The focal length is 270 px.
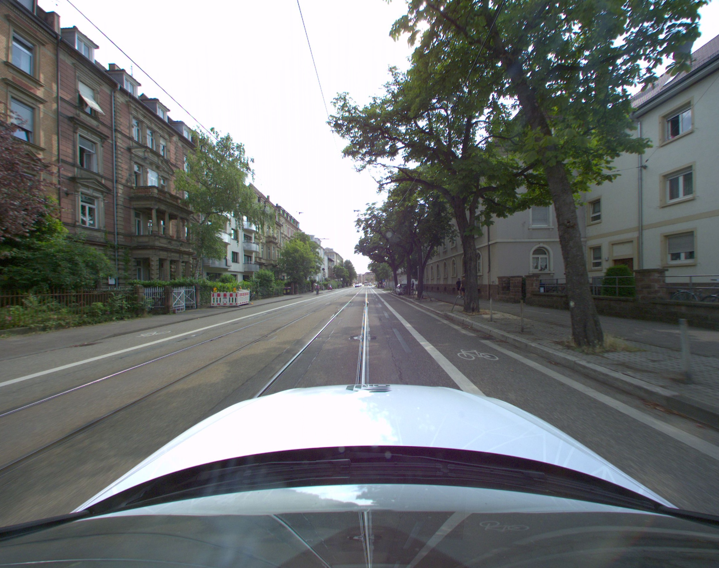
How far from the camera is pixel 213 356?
595cm

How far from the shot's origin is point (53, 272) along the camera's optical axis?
38.2 ft

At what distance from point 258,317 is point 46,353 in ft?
22.1

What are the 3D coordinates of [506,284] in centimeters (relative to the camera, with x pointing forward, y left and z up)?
(1767, -932, -16)

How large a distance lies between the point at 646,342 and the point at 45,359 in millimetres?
13491

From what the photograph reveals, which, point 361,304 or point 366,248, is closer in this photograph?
point 361,304

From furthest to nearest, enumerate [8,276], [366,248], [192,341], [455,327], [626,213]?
[366,248], [626,213], [8,276], [455,327], [192,341]

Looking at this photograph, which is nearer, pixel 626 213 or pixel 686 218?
pixel 686 218

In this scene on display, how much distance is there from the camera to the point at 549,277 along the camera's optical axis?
18.2 m

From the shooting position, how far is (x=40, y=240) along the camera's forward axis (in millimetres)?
13249

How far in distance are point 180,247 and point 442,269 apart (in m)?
26.2

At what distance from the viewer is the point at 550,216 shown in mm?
18155

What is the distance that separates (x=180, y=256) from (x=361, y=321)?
19.0 meters

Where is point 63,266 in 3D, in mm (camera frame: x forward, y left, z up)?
(12422, 13898, 732)

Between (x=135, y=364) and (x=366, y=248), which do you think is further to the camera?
(x=366, y=248)

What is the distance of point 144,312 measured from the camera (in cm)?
1315

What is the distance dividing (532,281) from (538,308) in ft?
6.55

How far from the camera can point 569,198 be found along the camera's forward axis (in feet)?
20.0

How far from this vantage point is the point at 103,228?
1753 centimetres

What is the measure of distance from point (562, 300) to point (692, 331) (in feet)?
18.0

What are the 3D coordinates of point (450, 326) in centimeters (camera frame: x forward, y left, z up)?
(976, -313, -157)

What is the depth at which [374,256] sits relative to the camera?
1690 inches

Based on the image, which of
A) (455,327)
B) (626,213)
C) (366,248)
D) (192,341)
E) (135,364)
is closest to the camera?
(135,364)
